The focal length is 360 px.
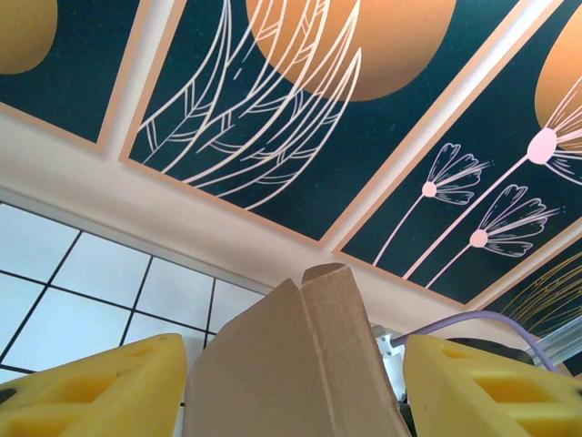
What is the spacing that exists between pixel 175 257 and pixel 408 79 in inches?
16.15

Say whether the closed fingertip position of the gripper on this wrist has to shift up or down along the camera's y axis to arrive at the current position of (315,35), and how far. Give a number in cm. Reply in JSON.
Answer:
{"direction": "up", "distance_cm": 24.0}

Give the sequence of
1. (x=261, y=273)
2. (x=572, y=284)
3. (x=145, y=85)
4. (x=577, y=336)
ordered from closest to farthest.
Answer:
(x=145, y=85) → (x=261, y=273) → (x=572, y=284) → (x=577, y=336)

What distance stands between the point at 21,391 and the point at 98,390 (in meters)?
0.01

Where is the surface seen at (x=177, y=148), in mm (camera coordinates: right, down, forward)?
(-147, -95, 474)

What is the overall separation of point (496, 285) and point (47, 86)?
2.546ft

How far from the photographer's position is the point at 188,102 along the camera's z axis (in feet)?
1.44

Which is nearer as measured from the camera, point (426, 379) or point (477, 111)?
point (426, 379)

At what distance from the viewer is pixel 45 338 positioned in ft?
1.24

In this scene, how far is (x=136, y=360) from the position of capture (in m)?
0.07

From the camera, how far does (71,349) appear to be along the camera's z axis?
38.3cm

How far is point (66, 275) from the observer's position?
1.436 feet

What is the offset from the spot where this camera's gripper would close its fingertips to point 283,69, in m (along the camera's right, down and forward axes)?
(-0.008, -0.211, 0.327)

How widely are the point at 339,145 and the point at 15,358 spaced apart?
43.2 centimetres

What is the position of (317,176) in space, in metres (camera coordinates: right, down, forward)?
(0.040, -0.063, 0.511)

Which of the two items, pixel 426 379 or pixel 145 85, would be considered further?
pixel 145 85

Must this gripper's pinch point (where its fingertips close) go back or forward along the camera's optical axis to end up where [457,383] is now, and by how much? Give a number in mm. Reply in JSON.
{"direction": "back", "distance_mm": 27}

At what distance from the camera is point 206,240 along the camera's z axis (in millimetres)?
570

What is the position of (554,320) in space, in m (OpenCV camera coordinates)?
(0.564, 0.213, 0.758)

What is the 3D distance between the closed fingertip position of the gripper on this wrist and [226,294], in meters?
0.48

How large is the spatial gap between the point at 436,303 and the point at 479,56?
453 mm

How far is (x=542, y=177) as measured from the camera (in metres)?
0.53

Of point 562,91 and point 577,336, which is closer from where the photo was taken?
point 562,91

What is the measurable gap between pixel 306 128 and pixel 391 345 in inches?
10.96

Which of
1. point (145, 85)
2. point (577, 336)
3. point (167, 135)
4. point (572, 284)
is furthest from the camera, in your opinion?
point (577, 336)

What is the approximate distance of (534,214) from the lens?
1.884ft

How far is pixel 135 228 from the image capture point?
1.783 feet
